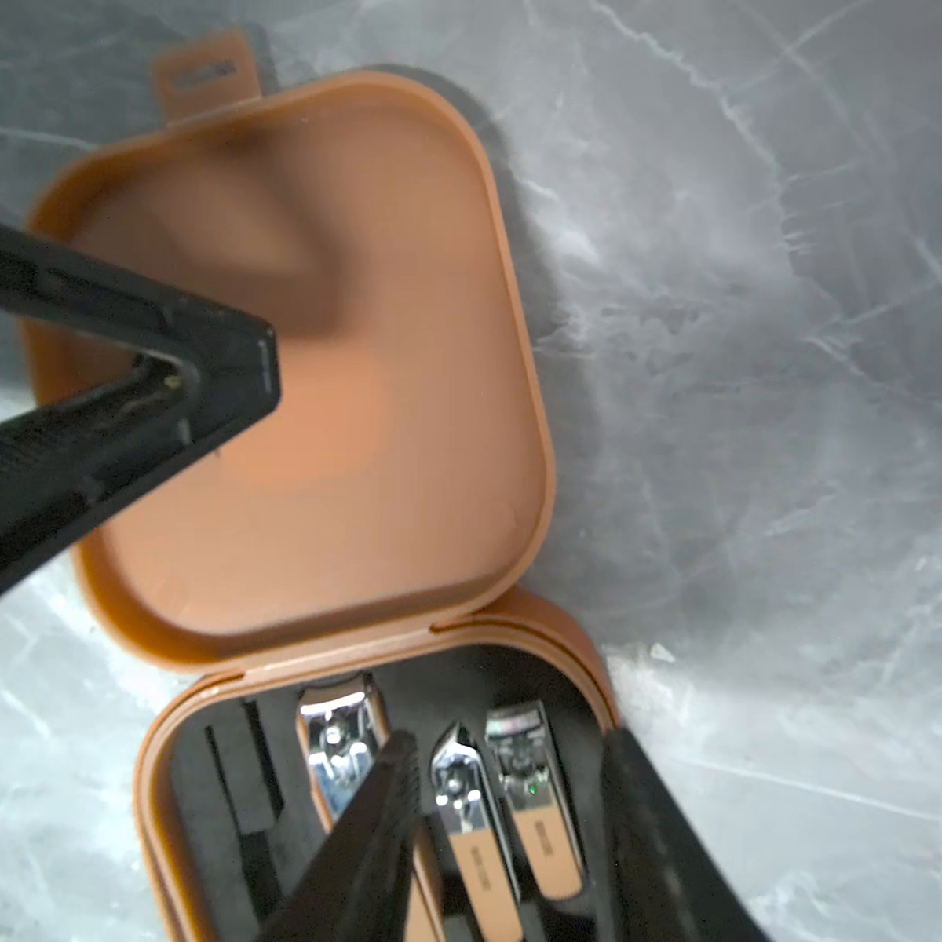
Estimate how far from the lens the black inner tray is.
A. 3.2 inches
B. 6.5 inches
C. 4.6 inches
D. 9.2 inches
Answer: C
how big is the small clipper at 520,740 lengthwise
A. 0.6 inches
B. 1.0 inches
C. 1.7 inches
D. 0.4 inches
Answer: C
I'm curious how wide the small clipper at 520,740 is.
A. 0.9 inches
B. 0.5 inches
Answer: B
